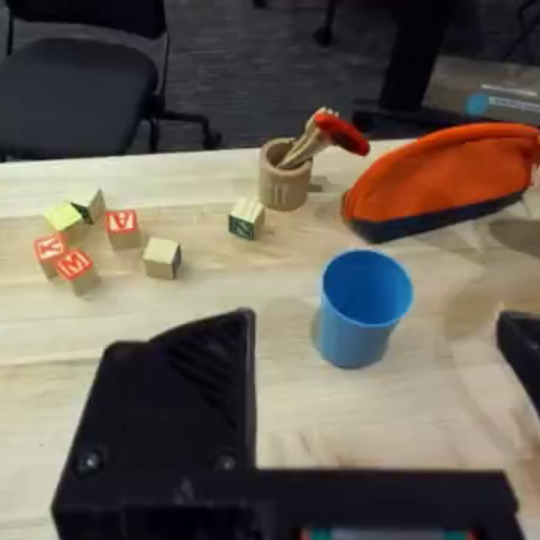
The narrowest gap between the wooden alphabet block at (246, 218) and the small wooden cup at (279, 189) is 0.9 in.
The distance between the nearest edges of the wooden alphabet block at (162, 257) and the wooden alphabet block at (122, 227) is 0.8 in.
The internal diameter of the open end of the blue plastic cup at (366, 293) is 2.8 in.
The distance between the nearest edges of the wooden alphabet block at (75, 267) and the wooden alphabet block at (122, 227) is 1.4 in.
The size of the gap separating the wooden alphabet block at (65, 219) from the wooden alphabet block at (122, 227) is 1.0 in.
